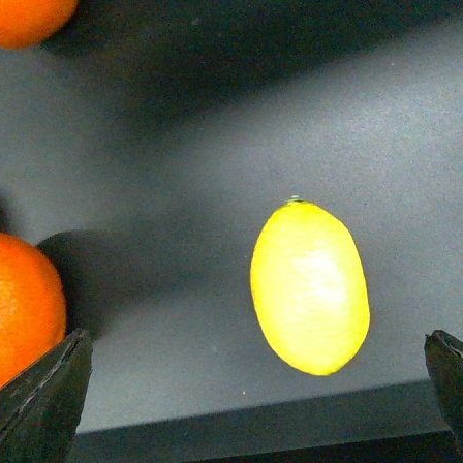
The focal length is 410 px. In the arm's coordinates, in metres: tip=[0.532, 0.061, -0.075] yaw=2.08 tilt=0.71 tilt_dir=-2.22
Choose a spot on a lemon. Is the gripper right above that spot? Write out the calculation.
Lemon: pixel (311, 286)
Where the gripper would land: (300, 326)
Error right in the image ≈ 0.005 m
Error up in the image ≈ 0.017 m
Image right, in the arm's axes = (cos(yaw), sin(yaw)) = (cos(2.08), sin(2.08)) = (-0.487, 0.873)
Image up, in the arm's axes = (-sin(yaw), cos(yaw)) = (-0.873, -0.487)
Move = error right × image right + error up × image up = 0.005 × (-0.487, 0.873) + 0.017 × (-0.873, -0.487) = (-0.017, -0.004) m
Goal = tip + move = (0.532, 0.061) + (-0.017, -0.004) = (0.515, 0.057) m
Distance to move = √((-0.017)² + (-0.004)²) = 0.017 m
Lined up (within 0.02 m)? 0.017 < 0.02, so yes
